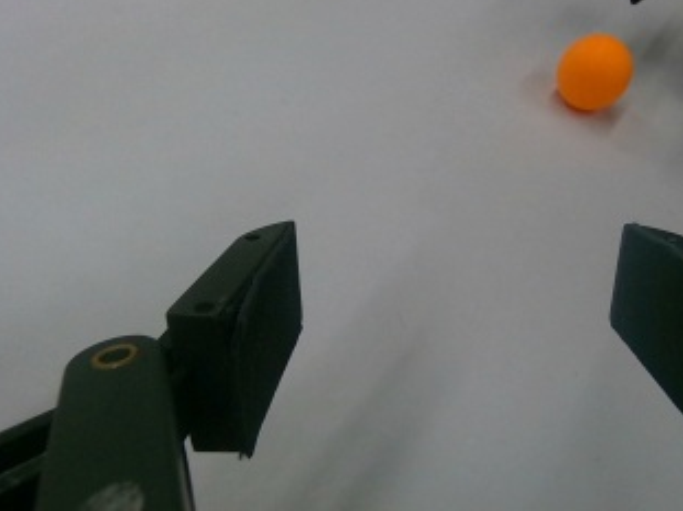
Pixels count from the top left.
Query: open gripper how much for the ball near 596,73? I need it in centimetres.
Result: 3.9 cm
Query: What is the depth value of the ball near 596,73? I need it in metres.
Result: 0.253 m
